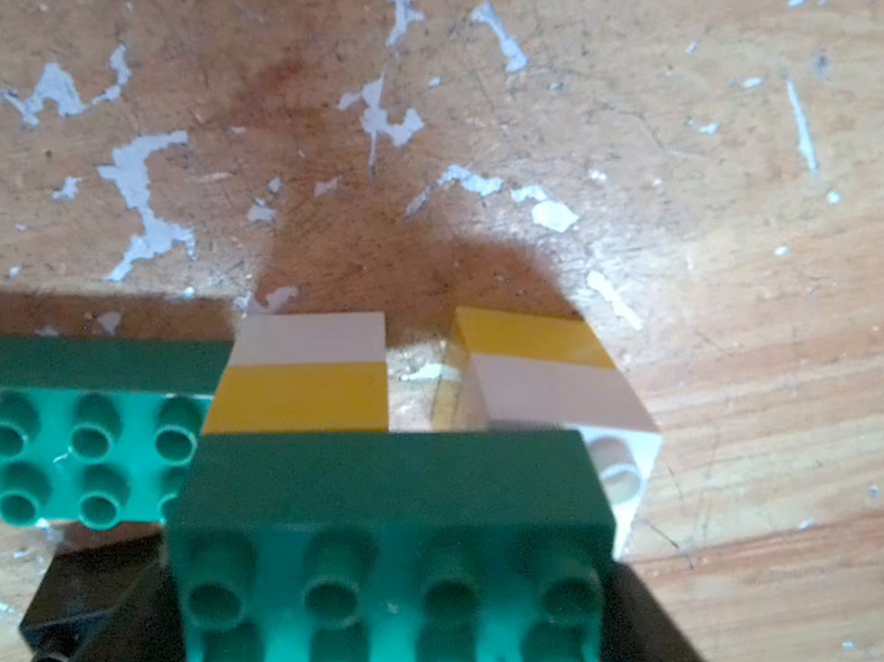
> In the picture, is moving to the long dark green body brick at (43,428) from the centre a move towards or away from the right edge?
away from
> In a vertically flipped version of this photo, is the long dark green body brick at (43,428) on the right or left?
left
